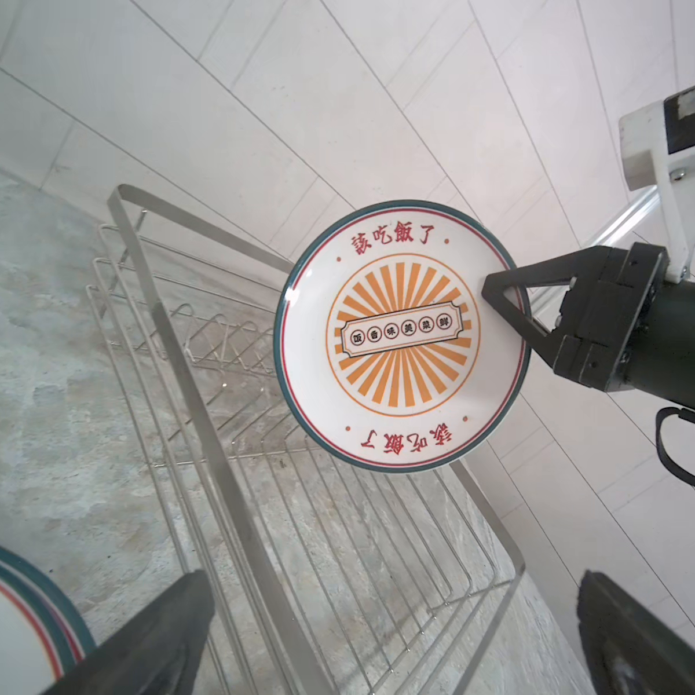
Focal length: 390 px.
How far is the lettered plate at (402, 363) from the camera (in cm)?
25.6
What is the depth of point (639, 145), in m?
0.20
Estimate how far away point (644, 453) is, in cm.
71.5
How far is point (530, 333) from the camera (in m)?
0.23
